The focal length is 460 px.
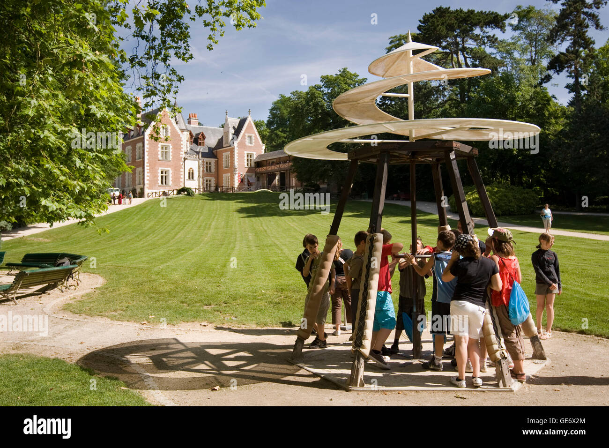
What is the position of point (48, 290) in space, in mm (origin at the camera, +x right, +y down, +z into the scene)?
(-7196, 1860, 12992)

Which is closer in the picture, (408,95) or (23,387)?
(23,387)

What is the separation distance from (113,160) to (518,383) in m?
10.8

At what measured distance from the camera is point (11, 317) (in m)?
9.95

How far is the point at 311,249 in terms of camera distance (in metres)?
8.05

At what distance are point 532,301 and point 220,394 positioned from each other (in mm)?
8650

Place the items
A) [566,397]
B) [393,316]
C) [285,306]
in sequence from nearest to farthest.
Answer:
[566,397], [393,316], [285,306]

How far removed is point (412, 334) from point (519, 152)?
3553 cm

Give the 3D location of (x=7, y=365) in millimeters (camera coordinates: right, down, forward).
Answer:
(-4323, 2054, 6734)

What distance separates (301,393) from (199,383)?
4.78ft

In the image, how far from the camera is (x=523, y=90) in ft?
127

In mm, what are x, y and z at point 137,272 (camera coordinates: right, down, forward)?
(-5810, 1671, 16109)

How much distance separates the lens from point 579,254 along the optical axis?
17875mm

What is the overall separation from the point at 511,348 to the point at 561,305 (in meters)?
5.44

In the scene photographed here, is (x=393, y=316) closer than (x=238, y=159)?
Yes

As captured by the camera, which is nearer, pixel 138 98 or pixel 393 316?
pixel 393 316

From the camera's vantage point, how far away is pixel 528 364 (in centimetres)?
694

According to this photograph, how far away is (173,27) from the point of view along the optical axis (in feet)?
37.3

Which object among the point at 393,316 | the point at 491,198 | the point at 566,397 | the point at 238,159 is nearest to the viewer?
the point at 566,397

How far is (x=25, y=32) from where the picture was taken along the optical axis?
28.3ft

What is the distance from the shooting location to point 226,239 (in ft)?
84.2

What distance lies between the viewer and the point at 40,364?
682 cm

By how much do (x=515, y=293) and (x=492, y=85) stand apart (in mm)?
37156
